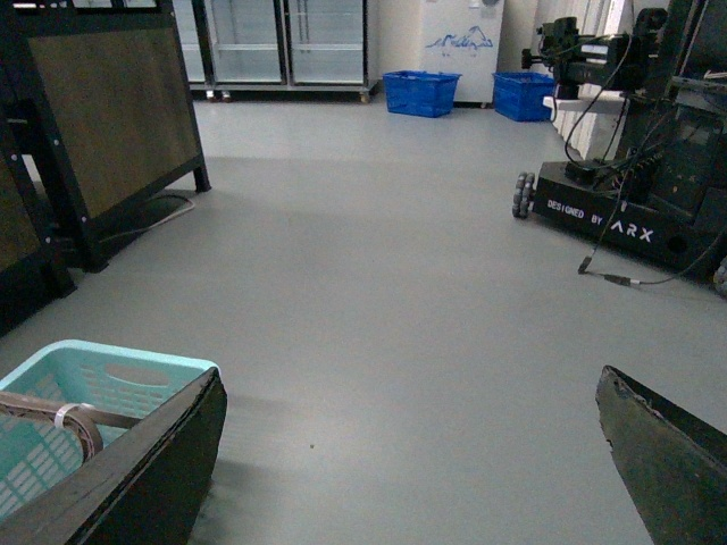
What's the depth to the point at 663,430, in millimeters? Roughly is fine. Digits only. 79
From where this photo was taken, how far away is the point at 250,464, in millimeters? Roughly is fine. Digits only. 727
How far would I have to move to get from the point at 126,481 to the point at 636,468 in a straight line, in millimeters? Roughly is fine. Digits only. 90
Which is further into the scene, the point at 126,481 or the point at 211,459? point at 211,459
what is distance of the point at 636,468 to the camera
In millimeters, please. Roughly is fine. Digits only. 85
Next, the distance between the point at 211,459 and the point at 663,430. In millimeters, please. Roughly is fine. Digits only. 85
